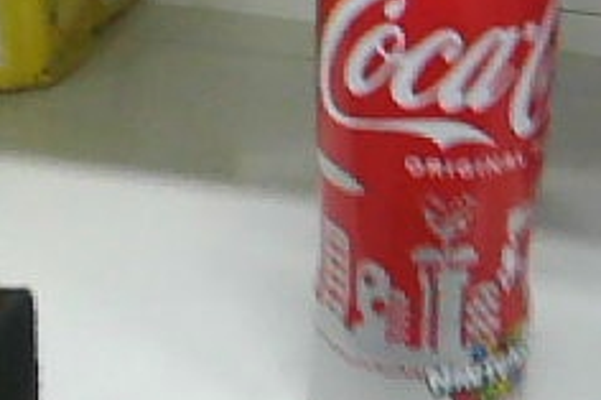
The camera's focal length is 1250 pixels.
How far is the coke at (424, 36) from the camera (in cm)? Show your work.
Physical span ≈ 5.0 cm
Edges: (318, 34), (557, 40)
Apparent span = √((557 − 318)² + (40 − 34)²) = 239 px
Distance = focal length × physical span ÷ apparent span = 1250 × 5.0 ÷ 239 = 26.2 cm
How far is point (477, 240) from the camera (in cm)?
26.7
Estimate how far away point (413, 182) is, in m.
0.260
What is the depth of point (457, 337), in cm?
27.4
